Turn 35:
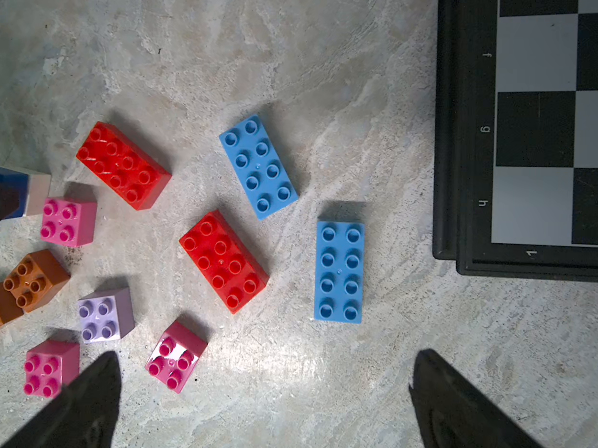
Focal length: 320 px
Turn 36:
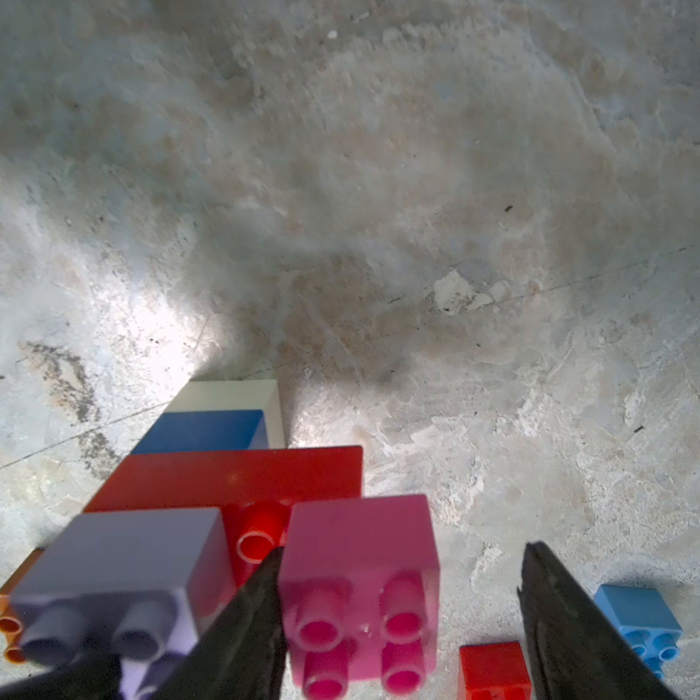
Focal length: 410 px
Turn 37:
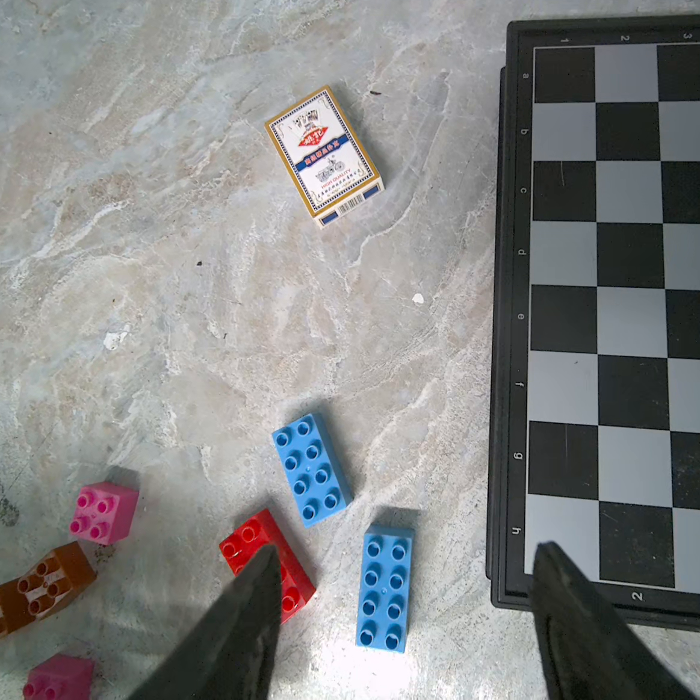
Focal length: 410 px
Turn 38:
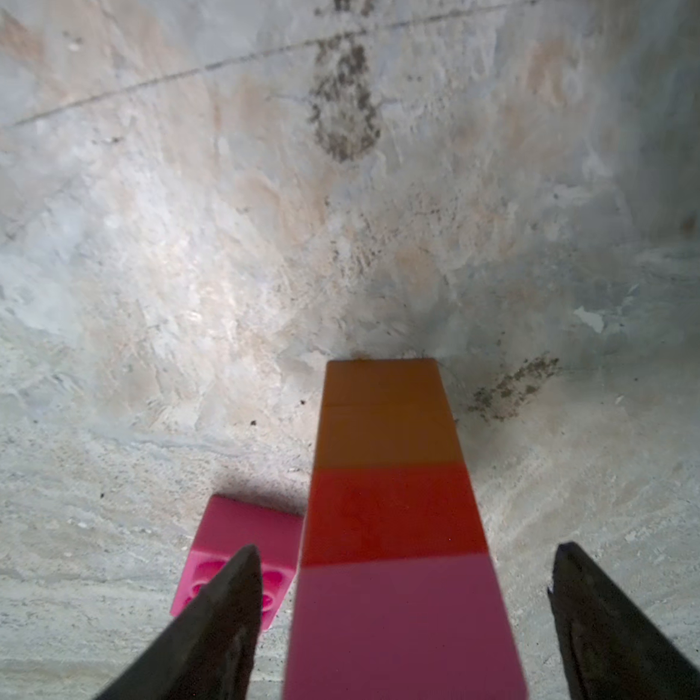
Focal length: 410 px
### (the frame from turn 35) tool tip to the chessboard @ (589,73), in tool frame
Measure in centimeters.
17.5cm to the right, 6.0cm up, 11.9cm forward.

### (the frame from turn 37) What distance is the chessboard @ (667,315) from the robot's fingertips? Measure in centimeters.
Approx. 22.4cm.

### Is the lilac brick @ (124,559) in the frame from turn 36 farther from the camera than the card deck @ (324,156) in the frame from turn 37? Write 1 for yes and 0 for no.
0

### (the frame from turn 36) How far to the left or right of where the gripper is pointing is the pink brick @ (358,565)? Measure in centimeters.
0.9cm to the left.

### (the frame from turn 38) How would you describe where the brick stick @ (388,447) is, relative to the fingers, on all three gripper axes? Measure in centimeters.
0.3cm to the left, 2.7cm up, 0.7cm forward.

